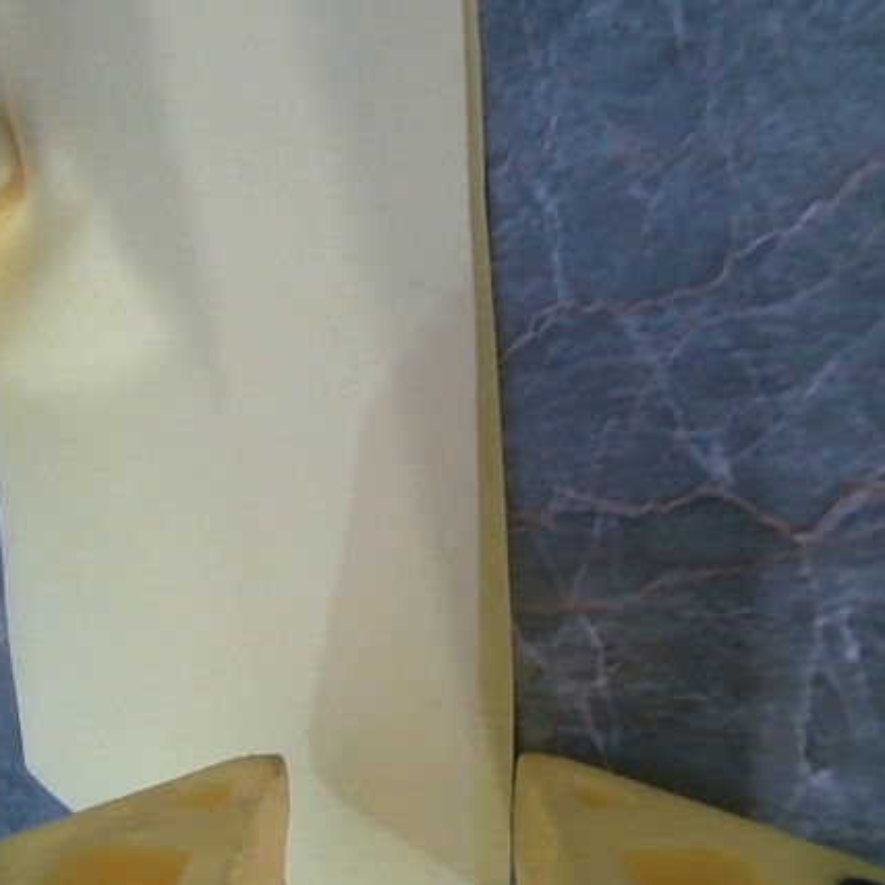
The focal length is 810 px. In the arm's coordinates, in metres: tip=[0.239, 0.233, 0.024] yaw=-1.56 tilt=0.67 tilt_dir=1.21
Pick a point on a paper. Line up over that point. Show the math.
Paper: at (251, 488)
Where the gripper would land: (447, 760)
Gap right in the image ≈ -0.031 m
Gap up in the image ≈ 0.031 m
Image right, in the arm's axes = (cos(yaw), sin(yaw)) = (cos(-1.56), sin(-1.56)) = (0.011, -1.000)
Image up, in the arm's axes = (-sin(yaw), cos(yaw)) = (1.000, 0.011)
Move = gap right * image right + gap up * image up = -0.031 * (0.011, -1.000) + 0.031 * (1.000, 0.011) = (0.031, 0.031) m
Target = tip + move = (0.239, 0.233) + (0.031, 0.031) = (0.270, 0.264) m
Distance to move = sqrt(0.031^2 + 0.031^2) = 0.044 m
Lined up before the move (within 0.02 m)? 0.044 >= 0.02, so no
